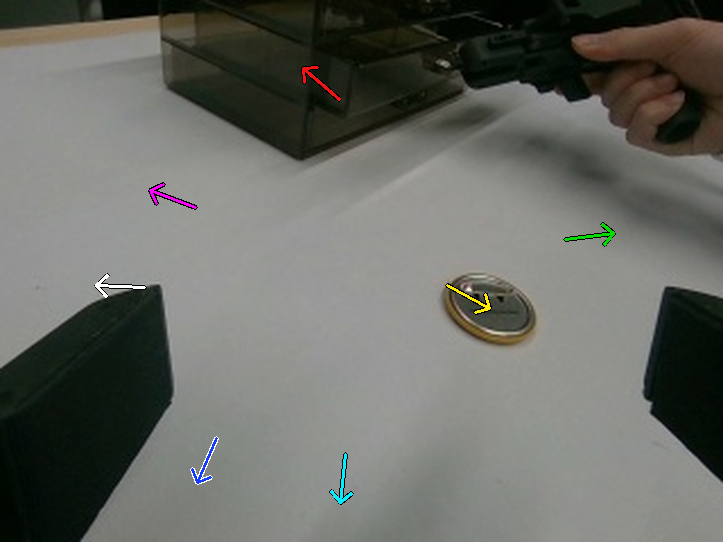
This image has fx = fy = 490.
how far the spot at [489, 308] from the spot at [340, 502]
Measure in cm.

The distance from the spot at [489, 308] to the spot at [340, 502] is 11.5 cm.

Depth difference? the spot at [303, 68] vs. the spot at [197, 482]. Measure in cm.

The depth gap between the spot at [197, 482] and the farther spot at [303, 68] is 12.5 cm.

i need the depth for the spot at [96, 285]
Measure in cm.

The spot at [96, 285] has a depth from the camera of 20.2 cm.

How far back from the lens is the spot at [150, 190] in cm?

The estimated depth of the spot at [150, 190] from the camera is 25.8 cm.

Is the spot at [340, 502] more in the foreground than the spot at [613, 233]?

Yes

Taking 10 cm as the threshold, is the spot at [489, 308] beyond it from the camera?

Yes

